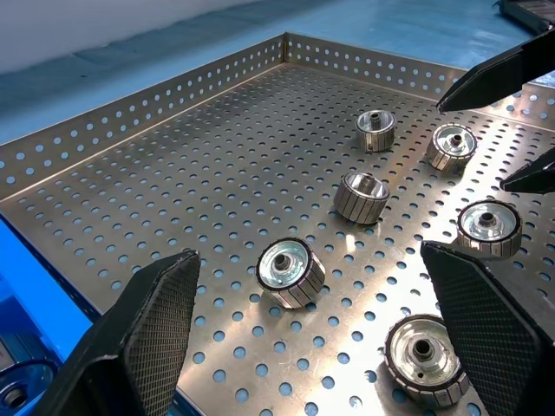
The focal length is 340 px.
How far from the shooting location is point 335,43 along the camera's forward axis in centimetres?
42.7

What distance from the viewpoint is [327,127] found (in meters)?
0.35

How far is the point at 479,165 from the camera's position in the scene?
30.2 cm

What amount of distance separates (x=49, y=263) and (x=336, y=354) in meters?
0.20

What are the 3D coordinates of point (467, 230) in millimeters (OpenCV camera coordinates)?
(126, 12, 226)

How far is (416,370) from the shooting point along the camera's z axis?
0.536 ft

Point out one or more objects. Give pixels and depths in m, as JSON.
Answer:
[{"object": "roller", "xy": [291, 271], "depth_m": 0.201}]

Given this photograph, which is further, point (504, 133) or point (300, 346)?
point (504, 133)

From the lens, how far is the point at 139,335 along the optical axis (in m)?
0.06

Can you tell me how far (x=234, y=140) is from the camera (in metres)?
0.33

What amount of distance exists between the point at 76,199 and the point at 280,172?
0.556 ft

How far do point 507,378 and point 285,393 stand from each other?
122 millimetres

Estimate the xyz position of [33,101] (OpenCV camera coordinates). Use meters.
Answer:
(-0.297, -0.134, 0.401)

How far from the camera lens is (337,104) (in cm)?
39.0

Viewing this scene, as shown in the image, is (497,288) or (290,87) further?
(290,87)

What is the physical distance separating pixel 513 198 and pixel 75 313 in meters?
0.31

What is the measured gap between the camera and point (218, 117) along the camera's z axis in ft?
1.21

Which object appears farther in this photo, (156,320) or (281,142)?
(281,142)
